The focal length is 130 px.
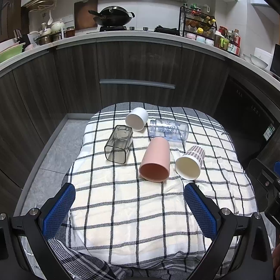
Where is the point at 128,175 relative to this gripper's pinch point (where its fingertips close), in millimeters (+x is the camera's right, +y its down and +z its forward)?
(-21, 53, 212)

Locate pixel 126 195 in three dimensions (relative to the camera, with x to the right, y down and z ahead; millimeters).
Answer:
(-30, 134, 299)

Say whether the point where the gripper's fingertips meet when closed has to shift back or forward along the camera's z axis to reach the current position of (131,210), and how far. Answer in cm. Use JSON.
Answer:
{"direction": "forward", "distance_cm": 14.4}

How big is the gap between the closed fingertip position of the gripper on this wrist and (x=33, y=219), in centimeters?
9.6

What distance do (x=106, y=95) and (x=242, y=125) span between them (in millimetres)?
1053

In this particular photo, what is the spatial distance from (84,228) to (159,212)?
0.581ft

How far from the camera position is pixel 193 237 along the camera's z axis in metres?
0.228

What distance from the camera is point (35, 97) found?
0.679 m

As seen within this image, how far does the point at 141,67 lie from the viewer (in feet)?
2.857

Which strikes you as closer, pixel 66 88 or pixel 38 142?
pixel 38 142

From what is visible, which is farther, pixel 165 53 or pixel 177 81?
pixel 177 81

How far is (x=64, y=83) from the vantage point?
0.950 m

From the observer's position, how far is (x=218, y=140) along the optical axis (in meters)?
0.471

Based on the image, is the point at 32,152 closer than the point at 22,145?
No

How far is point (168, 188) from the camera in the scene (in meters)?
0.322

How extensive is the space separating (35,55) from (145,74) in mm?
833

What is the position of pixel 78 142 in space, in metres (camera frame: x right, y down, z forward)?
(-0.529, 0.016, 1.055)

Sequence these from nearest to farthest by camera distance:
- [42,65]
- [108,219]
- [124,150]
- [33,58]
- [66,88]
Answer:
1. [108,219]
2. [124,150]
3. [33,58]
4. [42,65]
5. [66,88]

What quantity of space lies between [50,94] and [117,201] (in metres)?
1.018

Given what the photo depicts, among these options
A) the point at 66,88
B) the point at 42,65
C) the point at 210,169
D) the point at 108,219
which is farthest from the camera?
the point at 66,88

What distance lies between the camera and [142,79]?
3.081 feet

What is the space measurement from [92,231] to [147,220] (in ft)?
0.416

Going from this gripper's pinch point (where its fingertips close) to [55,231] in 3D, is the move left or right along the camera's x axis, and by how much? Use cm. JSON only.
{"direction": "left", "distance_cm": 4.4}

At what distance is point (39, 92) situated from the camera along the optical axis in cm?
70.5

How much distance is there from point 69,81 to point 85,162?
92.8 cm

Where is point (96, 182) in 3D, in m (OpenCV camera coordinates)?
(-0.110, 0.109, 0.314)

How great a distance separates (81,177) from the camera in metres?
0.320
